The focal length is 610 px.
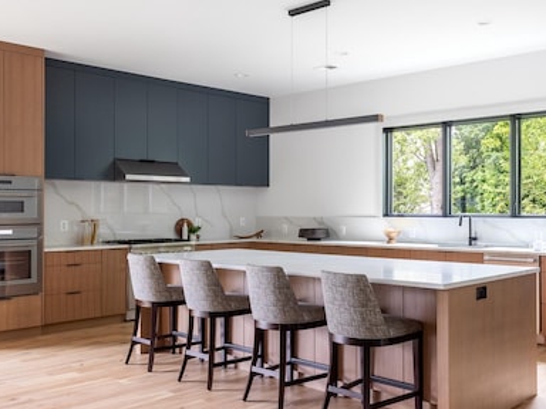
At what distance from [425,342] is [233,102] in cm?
529

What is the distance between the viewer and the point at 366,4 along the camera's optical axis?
15.0 feet

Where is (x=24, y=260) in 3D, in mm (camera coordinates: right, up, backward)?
(-2297, -523, -5997)

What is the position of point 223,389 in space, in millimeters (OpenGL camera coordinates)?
(-321, -1240, -4164)

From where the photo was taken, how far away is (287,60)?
20.8 ft

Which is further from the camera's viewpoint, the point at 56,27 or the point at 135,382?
the point at 56,27

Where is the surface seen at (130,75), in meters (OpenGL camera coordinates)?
(-1.58, 1.44, -7.05)

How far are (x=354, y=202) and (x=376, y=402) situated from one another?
4.17 meters

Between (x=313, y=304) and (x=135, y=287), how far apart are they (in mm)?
1511

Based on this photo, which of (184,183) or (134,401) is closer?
(134,401)

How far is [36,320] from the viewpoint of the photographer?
6.06 meters

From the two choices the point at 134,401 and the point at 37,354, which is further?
the point at 37,354

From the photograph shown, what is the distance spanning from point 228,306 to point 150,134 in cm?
356

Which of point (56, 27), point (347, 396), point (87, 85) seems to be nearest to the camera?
point (347, 396)

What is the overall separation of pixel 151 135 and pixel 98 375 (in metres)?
3.32

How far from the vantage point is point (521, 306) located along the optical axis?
3.71m

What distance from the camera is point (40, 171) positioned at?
6136 millimetres

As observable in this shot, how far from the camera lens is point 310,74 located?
6.99 m

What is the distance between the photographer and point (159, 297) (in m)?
4.67

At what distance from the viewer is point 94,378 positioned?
455cm

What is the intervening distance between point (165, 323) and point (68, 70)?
2.94 m

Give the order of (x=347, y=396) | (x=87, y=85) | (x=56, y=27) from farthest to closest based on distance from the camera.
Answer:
1. (x=87, y=85)
2. (x=56, y=27)
3. (x=347, y=396)

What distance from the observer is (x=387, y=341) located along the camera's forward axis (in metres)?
3.21
